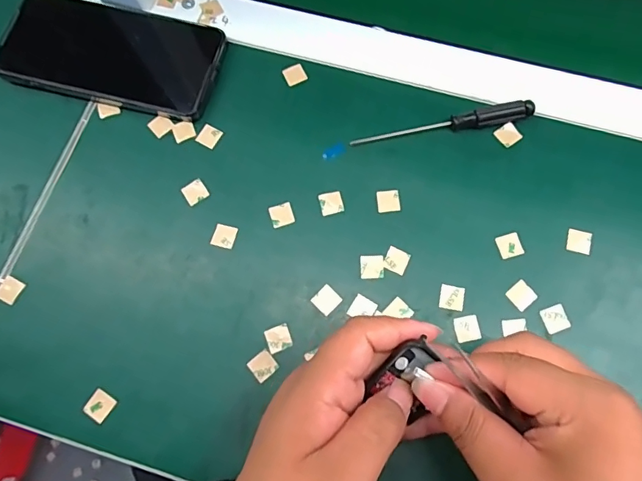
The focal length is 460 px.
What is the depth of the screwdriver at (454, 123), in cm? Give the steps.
Opposite edges: (350, 146), (534, 104)
True size across the view ~ 13.6 cm
Apparent size = sqrt((534 - 350)**2 + (146 - 104)**2) = 189 px
Distance from the camera = focal length * true size / apparent size = 460 * 13.6 / 189 = 33.1 cm
